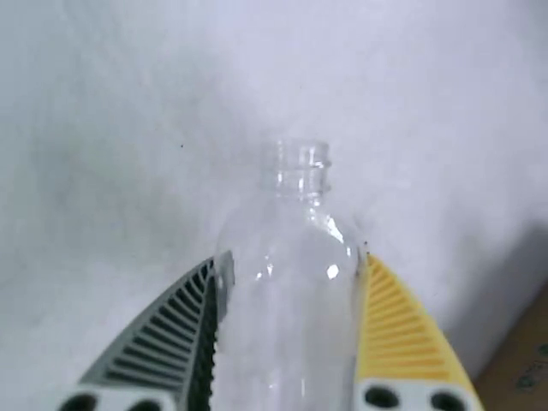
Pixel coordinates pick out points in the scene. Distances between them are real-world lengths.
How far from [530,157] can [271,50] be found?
0.16 m

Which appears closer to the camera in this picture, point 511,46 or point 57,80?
point 57,80

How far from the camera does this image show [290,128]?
0.588 feet

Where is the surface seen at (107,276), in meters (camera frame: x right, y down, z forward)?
(-0.064, 0.027, 0.147)

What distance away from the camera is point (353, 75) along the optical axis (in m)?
0.19

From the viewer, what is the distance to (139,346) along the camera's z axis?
88mm

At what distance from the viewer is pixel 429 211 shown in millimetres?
197

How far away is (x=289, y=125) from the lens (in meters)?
0.18

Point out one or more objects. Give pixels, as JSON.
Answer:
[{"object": "clear bottle", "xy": [287, 296]}]

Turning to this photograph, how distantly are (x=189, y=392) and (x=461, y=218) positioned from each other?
0.17m

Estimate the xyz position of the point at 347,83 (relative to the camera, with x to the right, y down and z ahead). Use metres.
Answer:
(0.035, -0.061, 0.192)

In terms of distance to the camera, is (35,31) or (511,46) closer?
(35,31)

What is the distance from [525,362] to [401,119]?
0.13 m

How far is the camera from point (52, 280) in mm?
141

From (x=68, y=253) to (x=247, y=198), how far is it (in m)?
0.07

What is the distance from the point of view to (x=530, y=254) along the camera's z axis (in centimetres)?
21.4

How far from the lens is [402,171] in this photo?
0.639 feet
